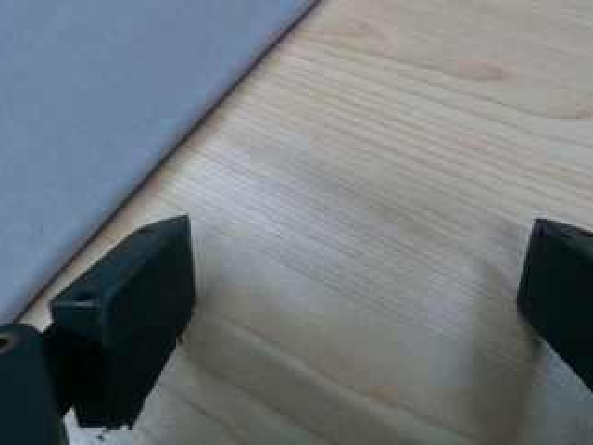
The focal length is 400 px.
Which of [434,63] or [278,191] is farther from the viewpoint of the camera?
[434,63]

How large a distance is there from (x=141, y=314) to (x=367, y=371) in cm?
5.2

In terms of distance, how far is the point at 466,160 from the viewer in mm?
118

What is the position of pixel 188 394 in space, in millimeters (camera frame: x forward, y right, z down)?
(92, -24, 39)

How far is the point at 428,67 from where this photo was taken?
0.446 feet

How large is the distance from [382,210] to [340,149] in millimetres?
24

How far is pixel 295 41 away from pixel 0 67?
104 millimetres

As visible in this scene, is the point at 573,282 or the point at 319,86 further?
the point at 319,86

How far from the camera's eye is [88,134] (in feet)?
0.424

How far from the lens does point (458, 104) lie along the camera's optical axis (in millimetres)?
128

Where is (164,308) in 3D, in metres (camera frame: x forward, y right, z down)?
(0.077, -0.025, 0.016)

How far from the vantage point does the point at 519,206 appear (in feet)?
0.360

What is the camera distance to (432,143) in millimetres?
121

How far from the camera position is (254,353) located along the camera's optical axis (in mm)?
96

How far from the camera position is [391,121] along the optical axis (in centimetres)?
12.6

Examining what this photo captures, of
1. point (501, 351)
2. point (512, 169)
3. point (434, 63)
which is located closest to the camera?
point (501, 351)

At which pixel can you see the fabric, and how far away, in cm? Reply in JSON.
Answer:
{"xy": [43, 121], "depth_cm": 13.3}

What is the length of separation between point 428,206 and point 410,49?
2.54 inches
